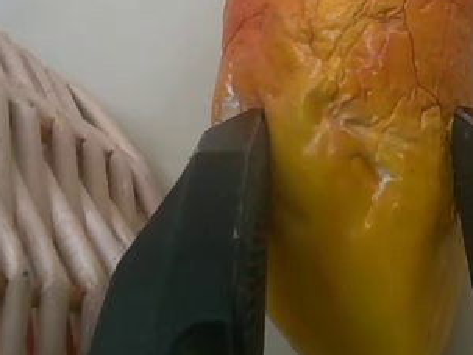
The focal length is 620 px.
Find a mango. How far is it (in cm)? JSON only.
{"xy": [361, 69], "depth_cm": 9.2}
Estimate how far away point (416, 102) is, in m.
0.092
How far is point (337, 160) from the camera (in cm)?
8.9
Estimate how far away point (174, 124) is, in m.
0.152
